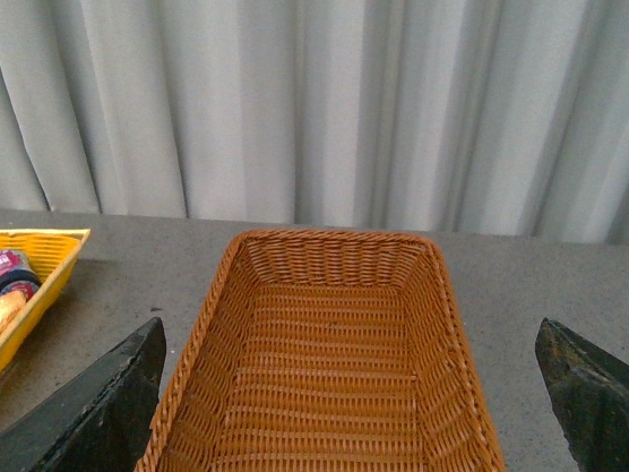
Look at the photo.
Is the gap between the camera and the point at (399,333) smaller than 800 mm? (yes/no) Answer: Yes
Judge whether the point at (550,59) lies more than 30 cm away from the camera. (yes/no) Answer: Yes
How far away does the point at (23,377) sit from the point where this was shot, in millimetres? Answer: 436 mm
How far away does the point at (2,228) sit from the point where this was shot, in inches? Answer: 26.4 in
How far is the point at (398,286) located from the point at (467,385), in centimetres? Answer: 19.7 cm
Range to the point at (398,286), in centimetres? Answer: 54.3 cm
